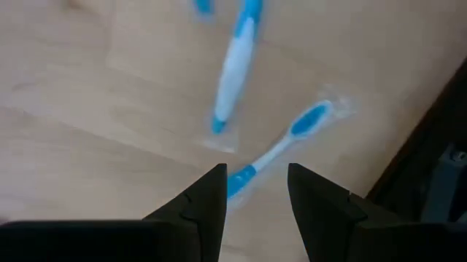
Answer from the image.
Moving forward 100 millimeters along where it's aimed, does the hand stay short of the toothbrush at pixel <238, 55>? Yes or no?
No
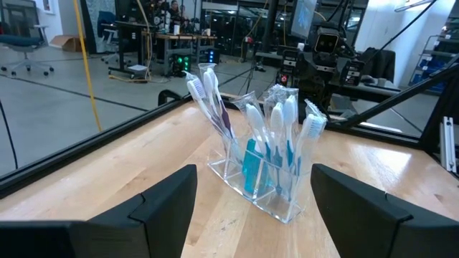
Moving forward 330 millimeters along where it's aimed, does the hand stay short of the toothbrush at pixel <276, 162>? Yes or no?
No
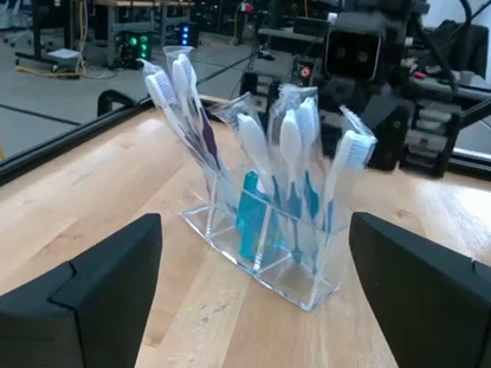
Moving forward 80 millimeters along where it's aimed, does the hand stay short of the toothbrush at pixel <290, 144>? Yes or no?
Yes
